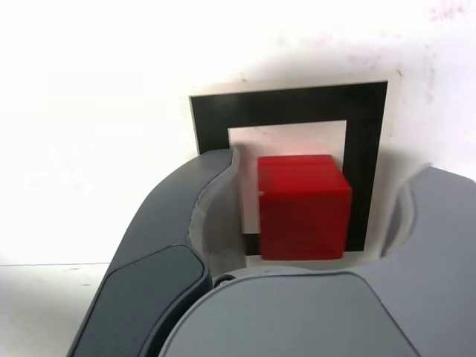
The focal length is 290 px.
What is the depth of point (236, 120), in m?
0.153
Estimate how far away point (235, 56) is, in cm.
13.9
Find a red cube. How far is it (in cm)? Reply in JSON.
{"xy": [305, 191], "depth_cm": 12.3}
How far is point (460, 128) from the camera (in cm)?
14.9
